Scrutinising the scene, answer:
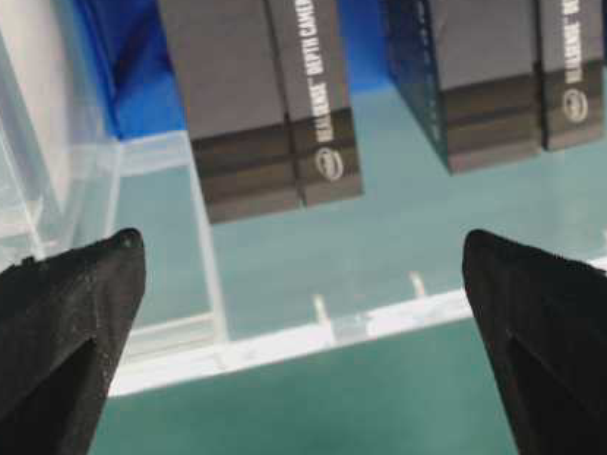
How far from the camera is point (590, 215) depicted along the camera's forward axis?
0.30m

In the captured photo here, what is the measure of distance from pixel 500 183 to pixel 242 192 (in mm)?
90

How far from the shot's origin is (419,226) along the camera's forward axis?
0.31 meters

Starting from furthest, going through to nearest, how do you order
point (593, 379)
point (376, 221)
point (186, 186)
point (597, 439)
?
point (186, 186) → point (376, 221) → point (597, 439) → point (593, 379)

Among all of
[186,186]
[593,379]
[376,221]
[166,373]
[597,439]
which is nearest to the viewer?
[593,379]

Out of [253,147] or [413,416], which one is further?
[413,416]

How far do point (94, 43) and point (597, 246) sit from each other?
193mm

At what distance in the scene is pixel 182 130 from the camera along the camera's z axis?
1.242 feet

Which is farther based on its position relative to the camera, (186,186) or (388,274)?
(186,186)

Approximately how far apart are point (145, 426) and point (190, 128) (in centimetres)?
24.3

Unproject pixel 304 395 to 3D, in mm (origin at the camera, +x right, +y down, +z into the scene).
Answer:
(1, 89, 493)

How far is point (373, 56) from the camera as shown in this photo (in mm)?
383

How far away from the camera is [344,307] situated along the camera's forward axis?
0.28 meters

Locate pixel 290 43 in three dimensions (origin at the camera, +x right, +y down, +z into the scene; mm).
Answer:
(-4, -56, 282)

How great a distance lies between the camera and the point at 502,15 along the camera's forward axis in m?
0.29

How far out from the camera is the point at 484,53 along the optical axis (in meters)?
0.29

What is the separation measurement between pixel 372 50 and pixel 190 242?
121 mm

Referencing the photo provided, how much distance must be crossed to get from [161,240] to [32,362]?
0.20 m

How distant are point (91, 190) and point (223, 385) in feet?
0.63

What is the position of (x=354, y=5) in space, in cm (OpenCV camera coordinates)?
(2.0, -8.9, 37.1)

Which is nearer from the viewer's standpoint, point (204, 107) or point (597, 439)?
point (597, 439)

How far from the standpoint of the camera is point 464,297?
10.82 inches

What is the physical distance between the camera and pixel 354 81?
0.39 m
